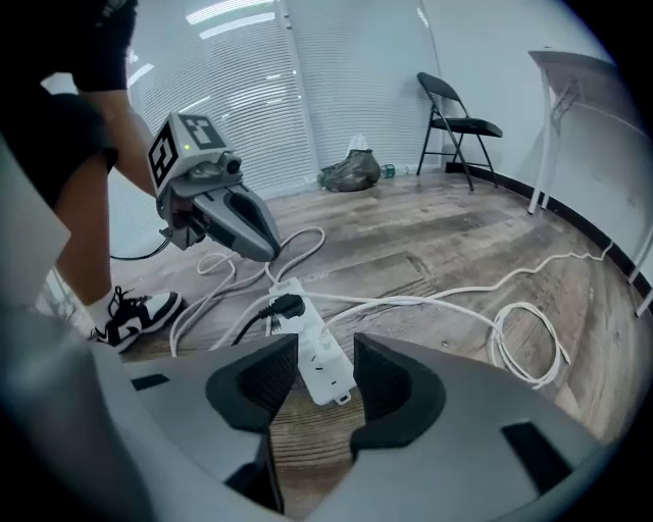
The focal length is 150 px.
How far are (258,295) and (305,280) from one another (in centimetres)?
10.5

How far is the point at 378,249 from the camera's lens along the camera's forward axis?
0.359 meters

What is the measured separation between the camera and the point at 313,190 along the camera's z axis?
925 millimetres

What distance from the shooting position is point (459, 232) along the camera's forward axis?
356mm

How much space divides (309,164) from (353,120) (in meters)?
0.420

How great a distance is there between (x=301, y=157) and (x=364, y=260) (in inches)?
34.13

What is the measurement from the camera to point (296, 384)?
166 mm

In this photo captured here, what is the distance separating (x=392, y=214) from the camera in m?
0.495

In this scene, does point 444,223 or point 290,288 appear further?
point 444,223

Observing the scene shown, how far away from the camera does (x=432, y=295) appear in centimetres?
23.2

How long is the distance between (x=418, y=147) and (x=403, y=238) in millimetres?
1125

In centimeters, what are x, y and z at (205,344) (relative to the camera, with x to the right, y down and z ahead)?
(-22.0, 16.5, 22.1)

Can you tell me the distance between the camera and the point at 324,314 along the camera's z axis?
0.244 metres

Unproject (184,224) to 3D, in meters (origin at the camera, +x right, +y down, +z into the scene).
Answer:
(-0.177, -0.039, 0.153)

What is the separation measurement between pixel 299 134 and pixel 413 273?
3.261 ft

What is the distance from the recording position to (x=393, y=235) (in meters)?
0.396

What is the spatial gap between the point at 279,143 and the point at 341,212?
673 mm

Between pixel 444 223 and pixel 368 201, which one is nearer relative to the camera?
pixel 444 223

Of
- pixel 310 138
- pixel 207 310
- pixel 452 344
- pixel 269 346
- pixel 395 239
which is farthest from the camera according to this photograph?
pixel 310 138

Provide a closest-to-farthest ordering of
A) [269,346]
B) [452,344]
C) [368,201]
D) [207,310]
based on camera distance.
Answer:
[269,346] < [452,344] < [207,310] < [368,201]

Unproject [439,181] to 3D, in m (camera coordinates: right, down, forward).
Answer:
(0.738, -0.472, 0.793)

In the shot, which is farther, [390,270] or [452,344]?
[390,270]

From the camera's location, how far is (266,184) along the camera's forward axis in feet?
3.005
